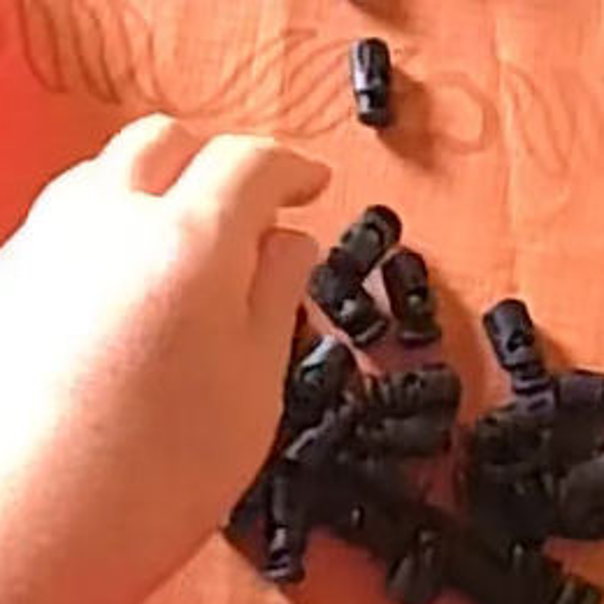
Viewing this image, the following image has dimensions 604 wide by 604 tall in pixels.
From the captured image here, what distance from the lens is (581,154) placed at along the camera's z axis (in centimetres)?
45.2

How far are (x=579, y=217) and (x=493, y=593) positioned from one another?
120mm

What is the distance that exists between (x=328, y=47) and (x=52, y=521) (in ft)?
0.705

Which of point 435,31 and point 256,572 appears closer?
point 256,572

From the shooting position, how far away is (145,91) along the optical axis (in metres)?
0.448

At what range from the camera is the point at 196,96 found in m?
0.449

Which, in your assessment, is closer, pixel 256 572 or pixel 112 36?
pixel 256 572

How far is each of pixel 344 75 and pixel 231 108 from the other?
3.8cm

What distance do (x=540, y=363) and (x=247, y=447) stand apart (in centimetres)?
12.4

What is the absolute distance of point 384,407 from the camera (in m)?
0.410

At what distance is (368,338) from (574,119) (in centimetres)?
10.1

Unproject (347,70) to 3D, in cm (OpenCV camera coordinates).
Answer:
(1.4, -7.4, 45.3)

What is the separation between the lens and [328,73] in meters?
0.454

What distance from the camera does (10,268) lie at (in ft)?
1.129

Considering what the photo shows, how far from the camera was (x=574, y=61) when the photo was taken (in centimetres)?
46.2

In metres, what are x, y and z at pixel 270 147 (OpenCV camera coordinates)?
(-0.008, -0.038, 0.351)

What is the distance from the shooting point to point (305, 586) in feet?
1.311

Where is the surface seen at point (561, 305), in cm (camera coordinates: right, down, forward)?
(7.8, 0.1, 43.6)

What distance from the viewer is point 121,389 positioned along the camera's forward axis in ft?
0.997

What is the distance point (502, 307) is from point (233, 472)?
12.8 centimetres

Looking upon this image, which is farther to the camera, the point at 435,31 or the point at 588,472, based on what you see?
the point at 435,31
